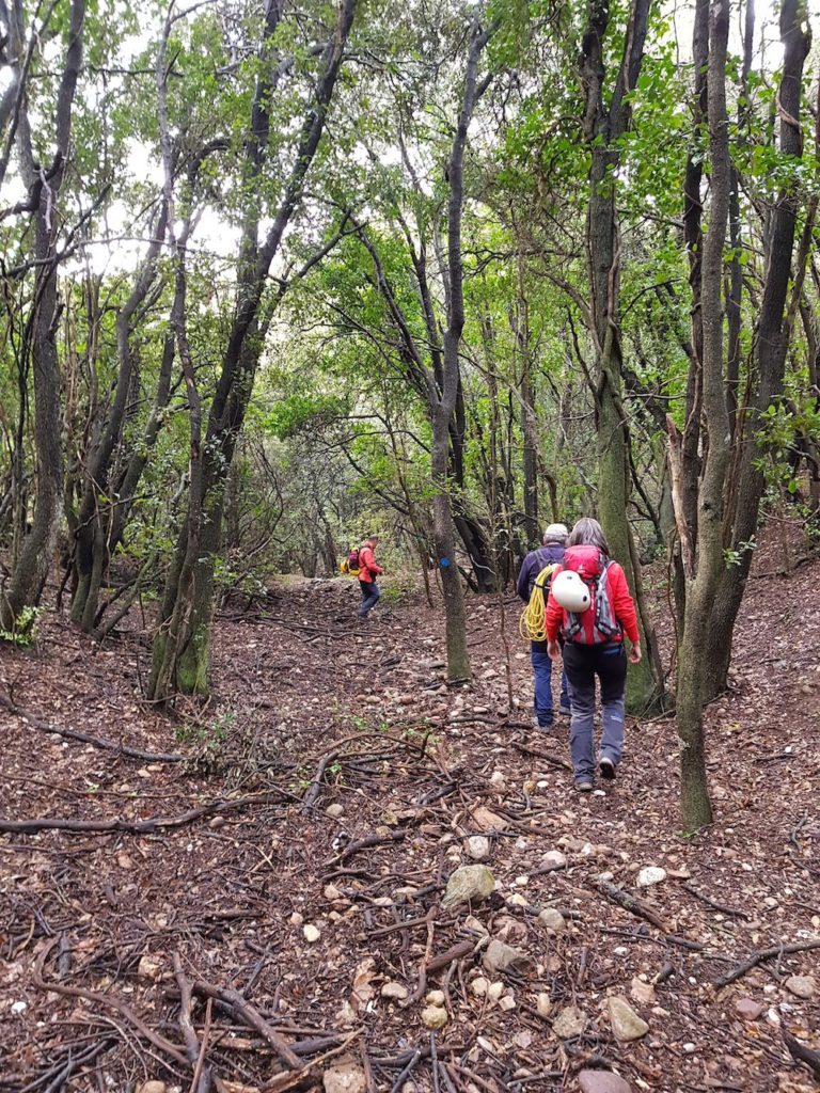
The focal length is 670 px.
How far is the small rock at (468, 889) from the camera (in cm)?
360.3
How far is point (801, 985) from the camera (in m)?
2.875
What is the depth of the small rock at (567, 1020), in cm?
275.4
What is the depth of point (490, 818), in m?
4.449
